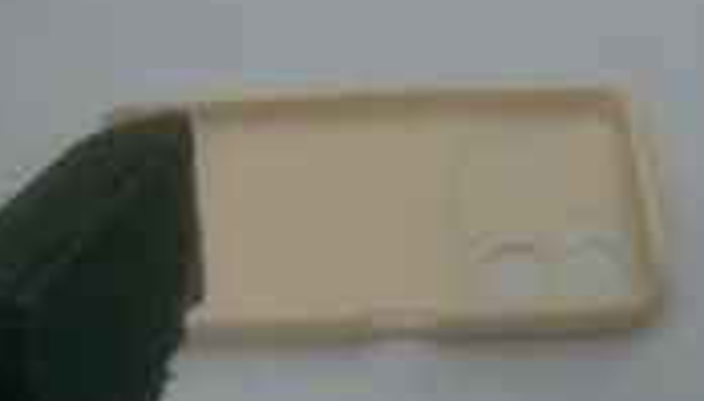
Operator: Which has the larger distance to the camera, the spot at pixel x=285, y=30 or the beige case located at x=386, y=220?
Robot: The spot at pixel x=285, y=30.
Operator: Which has the larger distance to the camera, the spot at pixel x=358, y=151 or the spot at pixel x=115, y=394?
Robot: The spot at pixel x=358, y=151.
Operator: Which has the larger distance to the camera, the spot at pixel x=572, y=111 or the spot at pixel x=483, y=398?
Robot: The spot at pixel x=572, y=111.
Operator: Quick sanity check: the spot at pixel x=345, y=216 more than 500mm out from the camera?
Robot: No.
Operator: What's the range from the camera to the spot at pixel x=633, y=200?
Robot: 245mm.
Operator: Distance of the beige case located at x=386, y=220 relative to the spot at pixel x=115, y=394?
Robot: 176mm.
